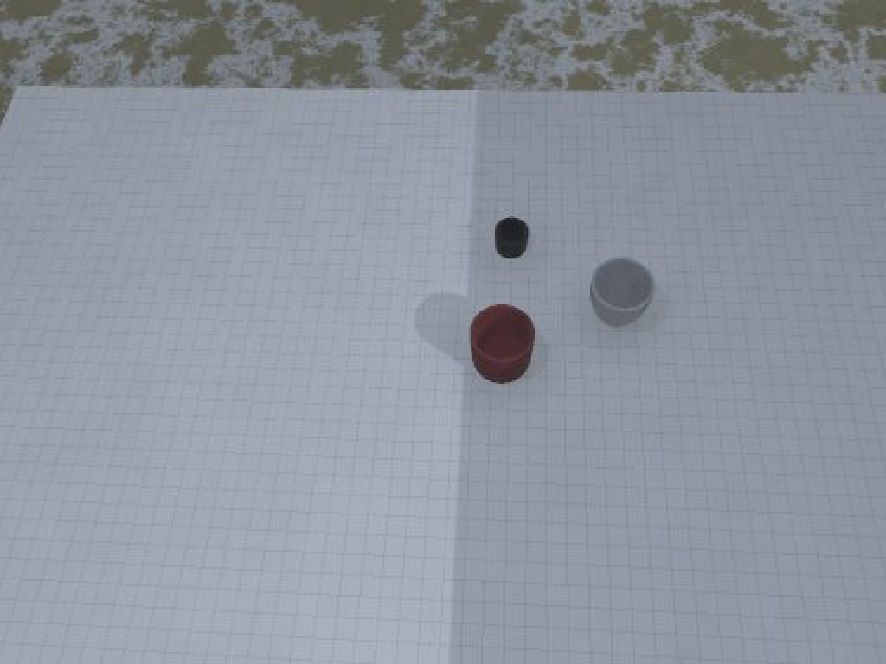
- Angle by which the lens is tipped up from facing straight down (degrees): 28
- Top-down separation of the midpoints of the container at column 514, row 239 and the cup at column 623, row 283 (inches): 5
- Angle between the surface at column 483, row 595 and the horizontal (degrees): 0
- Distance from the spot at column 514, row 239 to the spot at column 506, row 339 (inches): 4
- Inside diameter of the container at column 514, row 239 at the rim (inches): 1
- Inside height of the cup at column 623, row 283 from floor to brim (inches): 2
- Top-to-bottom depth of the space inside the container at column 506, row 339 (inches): 2
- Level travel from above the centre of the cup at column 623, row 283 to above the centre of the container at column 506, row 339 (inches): 5
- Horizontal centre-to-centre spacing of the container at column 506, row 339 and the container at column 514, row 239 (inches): 5
